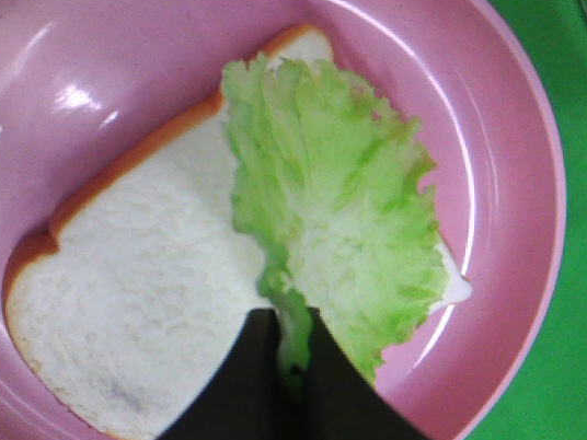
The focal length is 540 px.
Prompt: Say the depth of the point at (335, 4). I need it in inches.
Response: 6.3 inches.

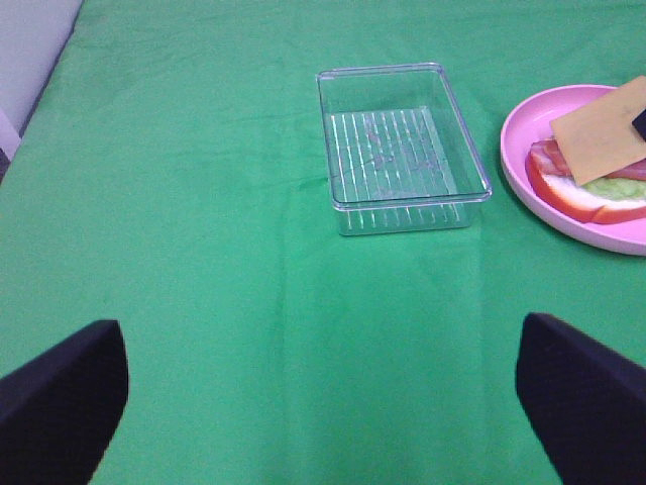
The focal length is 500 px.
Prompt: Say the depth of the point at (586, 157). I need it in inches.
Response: 18.1 inches.

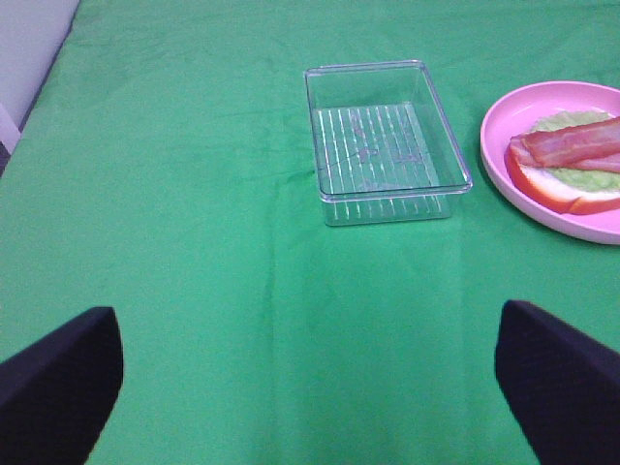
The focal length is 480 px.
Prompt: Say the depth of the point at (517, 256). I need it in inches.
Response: 16.6 inches.

